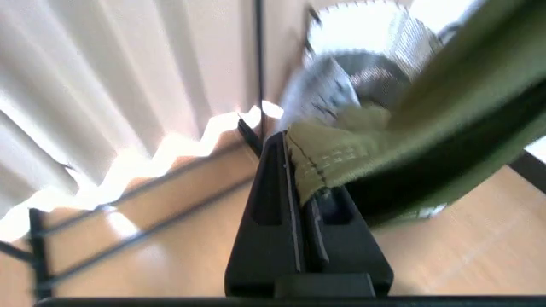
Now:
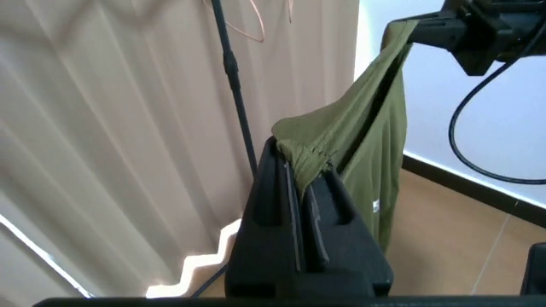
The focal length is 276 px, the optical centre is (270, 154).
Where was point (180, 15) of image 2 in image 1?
out of view
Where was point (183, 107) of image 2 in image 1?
out of view
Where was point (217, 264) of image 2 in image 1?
[201, 156]
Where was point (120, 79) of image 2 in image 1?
out of view
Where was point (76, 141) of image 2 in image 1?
out of view
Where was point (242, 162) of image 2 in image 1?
[252, 45]
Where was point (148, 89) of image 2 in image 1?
out of view
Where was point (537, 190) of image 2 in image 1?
out of view
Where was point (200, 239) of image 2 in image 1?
[186, 123]
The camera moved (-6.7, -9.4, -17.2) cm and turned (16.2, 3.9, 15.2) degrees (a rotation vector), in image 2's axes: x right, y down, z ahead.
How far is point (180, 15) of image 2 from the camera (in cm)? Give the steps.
Match in image 1: out of view, so can't triangulate
Estimated depth ≈ 74.8 cm
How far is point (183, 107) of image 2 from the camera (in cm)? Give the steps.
Match in image 1: out of view, so can't triangulate
Estimated depth ≈ 86.3 cm
